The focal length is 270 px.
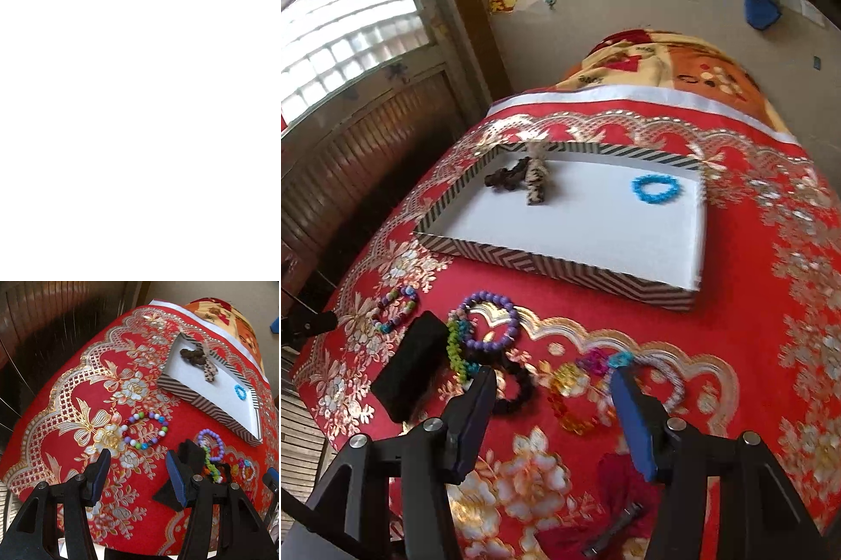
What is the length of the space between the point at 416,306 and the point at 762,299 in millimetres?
383

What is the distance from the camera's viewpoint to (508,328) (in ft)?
0.768

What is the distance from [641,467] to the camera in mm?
63

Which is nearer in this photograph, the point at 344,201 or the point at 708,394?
the point at 708,394

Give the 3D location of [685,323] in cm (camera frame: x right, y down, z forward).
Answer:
(11.1, 3.6, 21.6)

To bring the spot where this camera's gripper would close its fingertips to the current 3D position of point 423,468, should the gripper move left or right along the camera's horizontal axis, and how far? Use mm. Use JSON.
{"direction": "left", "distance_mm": 32}

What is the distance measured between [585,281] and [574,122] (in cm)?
36.6

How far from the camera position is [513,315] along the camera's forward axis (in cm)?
24.3

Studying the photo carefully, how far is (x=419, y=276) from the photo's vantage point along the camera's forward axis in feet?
1.012

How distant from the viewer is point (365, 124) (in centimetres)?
40.4

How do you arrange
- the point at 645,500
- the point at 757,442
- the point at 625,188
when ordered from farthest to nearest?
the point at 625,188, the point at 645,500, the point at 757,442

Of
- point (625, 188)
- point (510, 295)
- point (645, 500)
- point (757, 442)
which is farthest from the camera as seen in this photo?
point (625, 188)

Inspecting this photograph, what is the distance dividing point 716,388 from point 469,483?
0.219 meters

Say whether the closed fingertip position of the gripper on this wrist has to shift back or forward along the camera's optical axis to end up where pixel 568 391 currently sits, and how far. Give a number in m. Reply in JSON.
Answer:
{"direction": "forward", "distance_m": 0.074}

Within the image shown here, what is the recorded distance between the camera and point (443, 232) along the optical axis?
0.340 metres

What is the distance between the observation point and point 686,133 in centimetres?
38.4

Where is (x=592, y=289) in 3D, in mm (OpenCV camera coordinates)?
(29, 8, 247)

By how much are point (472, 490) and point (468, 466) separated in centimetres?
15.6

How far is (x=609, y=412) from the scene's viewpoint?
184 mm

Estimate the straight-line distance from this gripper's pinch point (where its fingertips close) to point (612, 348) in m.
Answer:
0.102

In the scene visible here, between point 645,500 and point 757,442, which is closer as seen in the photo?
point 757,442

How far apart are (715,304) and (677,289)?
6.1 cm

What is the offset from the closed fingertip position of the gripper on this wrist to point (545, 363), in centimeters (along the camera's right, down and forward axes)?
(-0.9, 2.2, 9.2)

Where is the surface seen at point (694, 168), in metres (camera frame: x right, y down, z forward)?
(0.185, -0.159, 0.313)

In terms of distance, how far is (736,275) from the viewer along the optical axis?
23.4 centimetres

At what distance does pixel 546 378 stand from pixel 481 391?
0.414 ft

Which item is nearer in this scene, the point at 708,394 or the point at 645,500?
the point at 645,500
